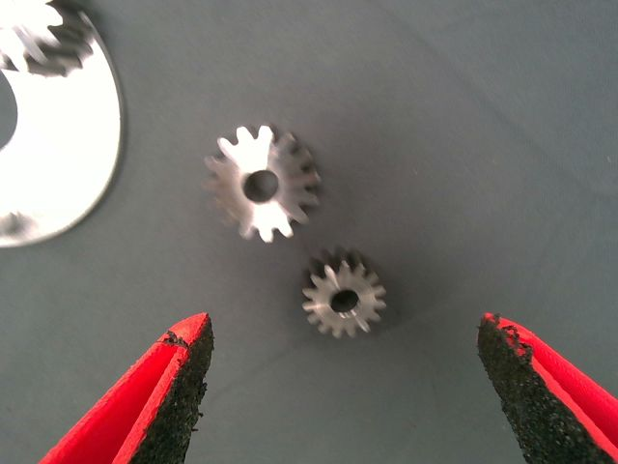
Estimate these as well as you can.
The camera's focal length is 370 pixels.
Q1. I'm about to grab the smaller gear at (343, 298). How wide is it?
A1. 38 mm

Q2. Which is more close to camera, the larger gear at (261, 185) or the smaller gear at (343, 298)?
A2. the larger gear

Q3. Calculate the distance from the smaller gear at (343, 298) to the larger gear at (261, 185).
A3. 73 mm

